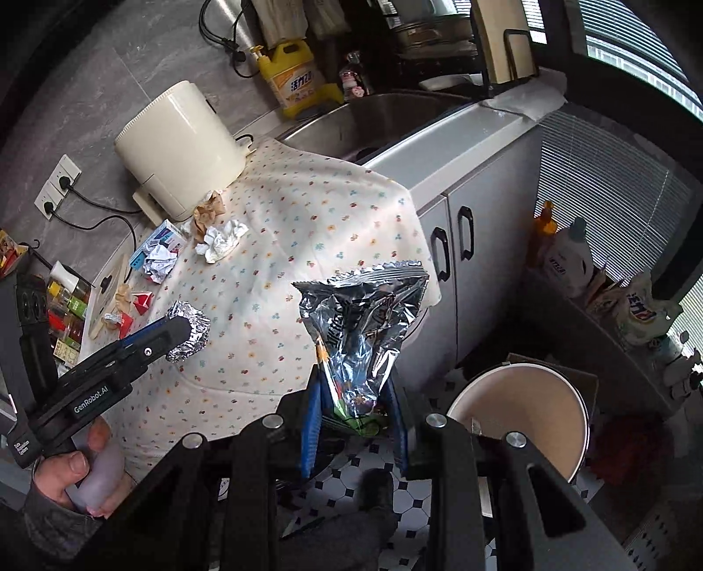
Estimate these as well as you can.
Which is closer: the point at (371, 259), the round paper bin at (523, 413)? point at (371, 259)
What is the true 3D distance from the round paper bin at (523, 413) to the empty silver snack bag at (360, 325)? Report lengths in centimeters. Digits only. 53.6
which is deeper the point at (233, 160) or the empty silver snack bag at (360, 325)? point at (233, 160)
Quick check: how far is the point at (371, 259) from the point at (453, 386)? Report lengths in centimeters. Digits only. 88.8
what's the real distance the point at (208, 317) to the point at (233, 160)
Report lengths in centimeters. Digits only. 35.2
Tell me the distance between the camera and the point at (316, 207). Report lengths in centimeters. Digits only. 29.8
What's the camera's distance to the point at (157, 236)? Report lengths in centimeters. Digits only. 36.1
